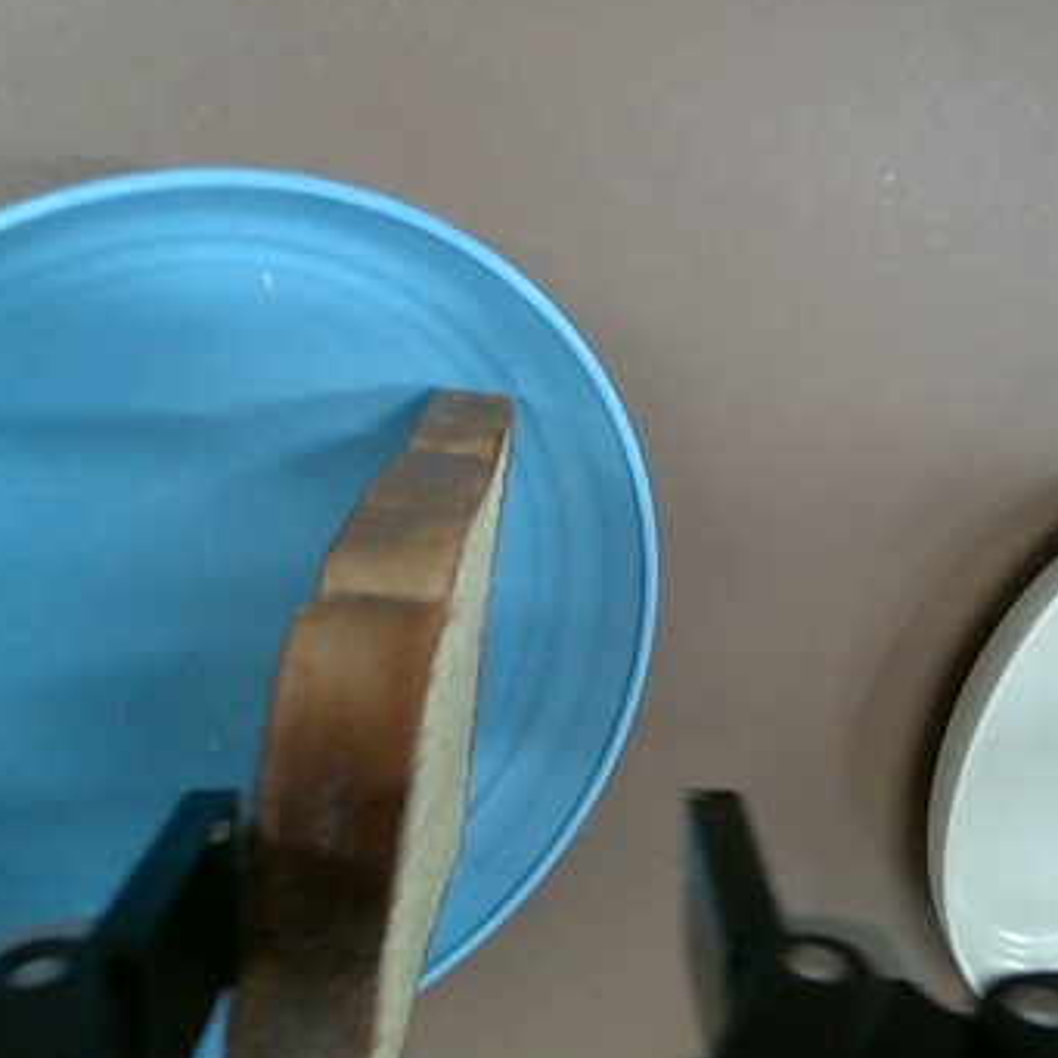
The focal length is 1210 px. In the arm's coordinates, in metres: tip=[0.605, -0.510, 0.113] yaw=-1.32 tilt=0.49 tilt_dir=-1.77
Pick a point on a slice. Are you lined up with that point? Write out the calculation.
Slice: pixel (358, 811)
Going straight down, the gripper lands at: (418, 781)
Gap right in the image ≈ -0.017 m
Gap up in the image ≈ 0.018 m, after correcting for the viewing angle (in raw pixels, the point is below the landing spot)
Image right, in the arm's axes = (cos(yaw), sin(yaw)) = (cos(-1.32), sin(-1.32)) = (0.248, -0.969)
Image up, in the arm's axes = (-sin(yaw), cos(yaw)) = (0.969, 0.248)
Move = gap right * image right + gap up * image up = -0.017 * (0.248, -0.969) + 0.018 * (0.969, 0.248) = (0.013, 0.021) m
Target = tip + move = (0.605, -0.510) + (0.013, 0.021) = (0.618, -0.489) m
Distance to move = sqrt(0.013^2 + 0.021^2) = 0.025 m
Lined up (within 0.02 m)? 0.025 >= 0.02, so no
